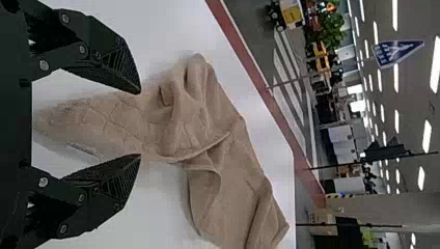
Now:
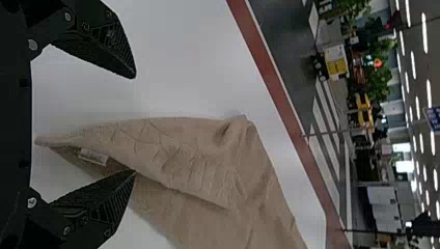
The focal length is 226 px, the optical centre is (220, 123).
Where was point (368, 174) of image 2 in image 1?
[328, 117]
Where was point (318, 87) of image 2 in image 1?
[276, 38]
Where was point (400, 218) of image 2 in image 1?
[355, 150]
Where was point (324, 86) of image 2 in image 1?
[282, 36]
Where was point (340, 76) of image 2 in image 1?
[297, 24]
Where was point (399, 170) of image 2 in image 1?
[353, 110]
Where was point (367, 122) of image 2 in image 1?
[325, 69]
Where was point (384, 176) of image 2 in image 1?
[341, 117]
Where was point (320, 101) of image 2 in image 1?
[279, 52]
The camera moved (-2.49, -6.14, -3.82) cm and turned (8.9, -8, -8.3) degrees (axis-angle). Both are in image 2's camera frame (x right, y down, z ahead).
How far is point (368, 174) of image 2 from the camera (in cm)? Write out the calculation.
Same point in image 1: (328, 117)
Lens distortion: small
Without the rotation = (328, 117) rotated by (-8.9, 8, 8.3) degrees = (369, 173)
Disparity in x = 369 - 368 = 1 px, too small to triangulate
Depth ≈ 798.6 cm
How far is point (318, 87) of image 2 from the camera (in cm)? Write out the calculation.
Same point in image 1: (276, 38)
Lens distortion: small
Without the rotation = (276, 38) rotated by (-8.9, 8, 8.3) degrees = (317, 84)
Disparity in y = 84 - 87 = -3 px, too small to triangulate
Depth ≈ 531.5 cm
